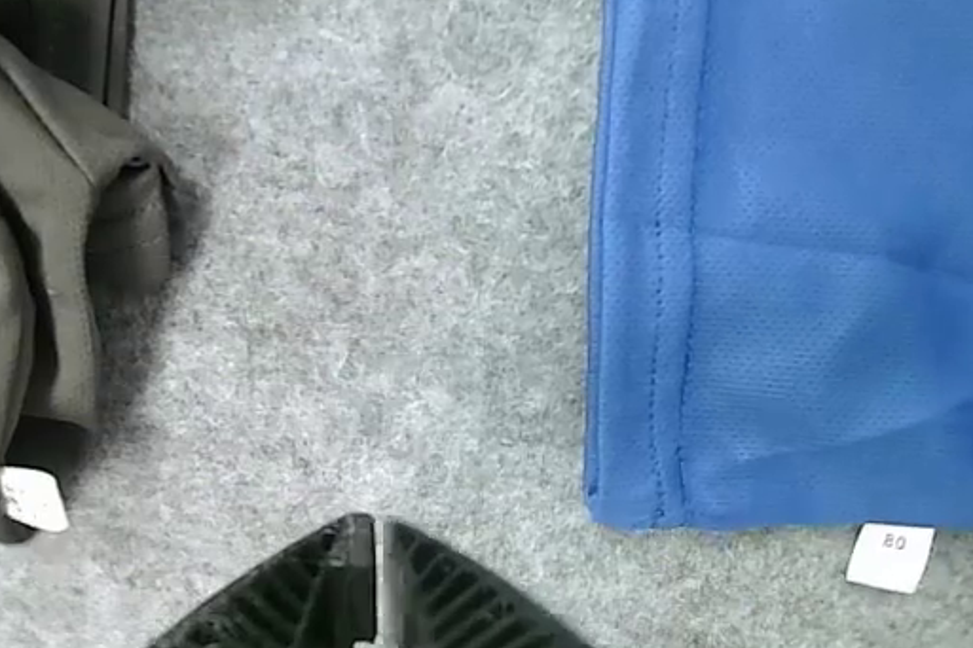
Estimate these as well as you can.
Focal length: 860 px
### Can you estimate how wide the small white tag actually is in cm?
Around 1.6 cm

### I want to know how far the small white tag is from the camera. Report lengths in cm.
Around 18.7 cm

